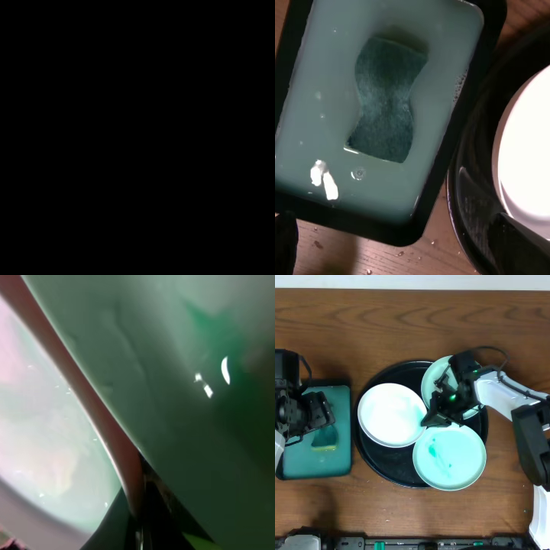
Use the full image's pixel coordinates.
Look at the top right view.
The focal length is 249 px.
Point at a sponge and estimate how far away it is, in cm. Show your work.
Position in the image: (386, 99)
Endpoints: (374, 156), (394, 43)
Apparent size = √((394 − 374)² + (156 − 43)²) = 115 px
Real size ≈ 11.9 cm
Distance = focal length × real size ÷ apparent size = 249 × 11.9 ÷ 115 = 25.8 cm
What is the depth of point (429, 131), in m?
0.277
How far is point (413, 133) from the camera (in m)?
0.276
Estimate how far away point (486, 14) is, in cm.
25.8
